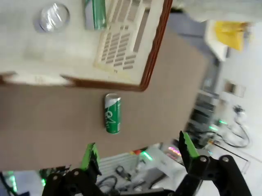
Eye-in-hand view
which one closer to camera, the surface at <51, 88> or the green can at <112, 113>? The surface at <51, 88>
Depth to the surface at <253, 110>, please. About 8.6 feet
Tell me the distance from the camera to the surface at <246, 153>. About 8.8 feet
